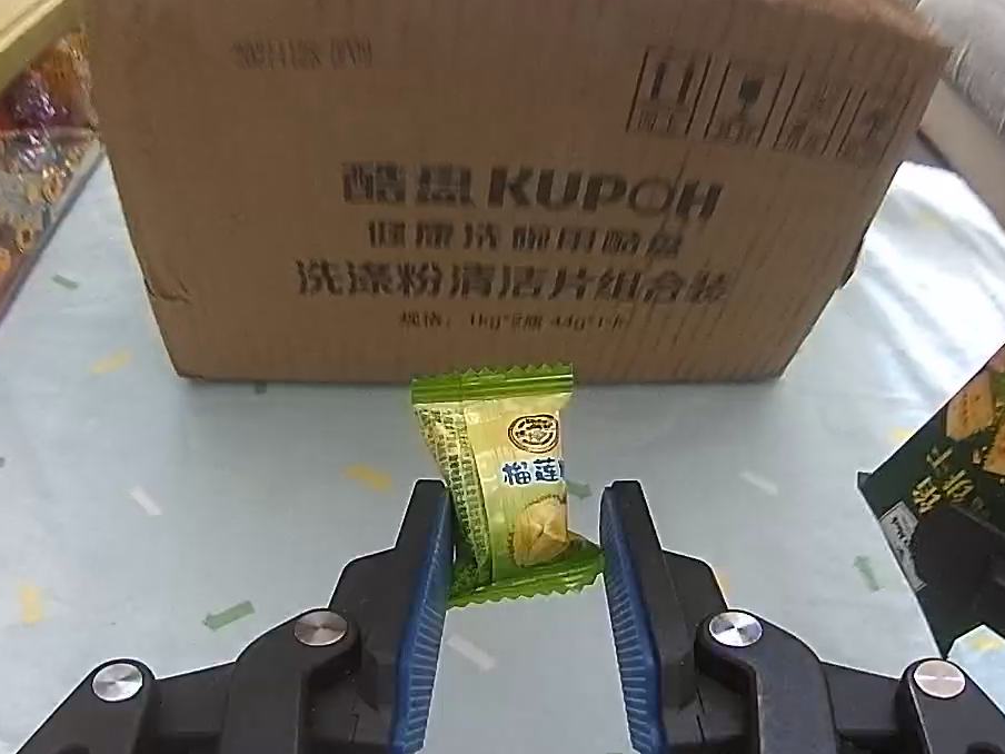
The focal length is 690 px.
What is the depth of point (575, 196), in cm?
18.1
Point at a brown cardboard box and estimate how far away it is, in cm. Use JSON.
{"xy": [419, 121], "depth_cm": 16.0}
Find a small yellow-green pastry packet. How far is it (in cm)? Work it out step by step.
Pixel: (487, 423)
Edge pixels: (489, 370), (526, 595)
Size in the image = sqrt((526 - 489)**2 + (595 - 370)**2) = 228 px
Actual size ~ 4.2 cm
Depth = focal length * actual size / size in the image = 690 * 4.2 / 228 = 12.7 cm
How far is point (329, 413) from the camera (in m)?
0.23
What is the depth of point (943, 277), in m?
0.33
